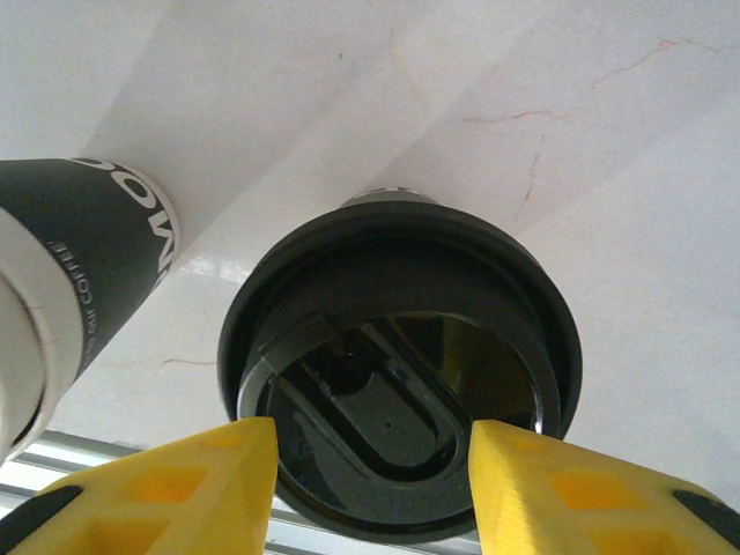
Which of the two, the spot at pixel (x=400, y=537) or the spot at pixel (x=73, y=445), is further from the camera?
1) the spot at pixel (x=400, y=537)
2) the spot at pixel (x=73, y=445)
2
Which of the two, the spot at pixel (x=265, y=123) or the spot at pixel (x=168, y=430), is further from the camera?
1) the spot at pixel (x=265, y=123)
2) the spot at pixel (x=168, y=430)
2
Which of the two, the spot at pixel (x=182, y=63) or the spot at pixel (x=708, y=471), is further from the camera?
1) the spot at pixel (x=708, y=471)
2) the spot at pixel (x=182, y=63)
1
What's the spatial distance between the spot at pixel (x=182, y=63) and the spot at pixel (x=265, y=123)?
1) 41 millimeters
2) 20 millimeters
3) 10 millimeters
1
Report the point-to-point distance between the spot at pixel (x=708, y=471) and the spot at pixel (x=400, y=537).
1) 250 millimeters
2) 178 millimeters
1
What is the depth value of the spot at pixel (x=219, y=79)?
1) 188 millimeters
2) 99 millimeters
1
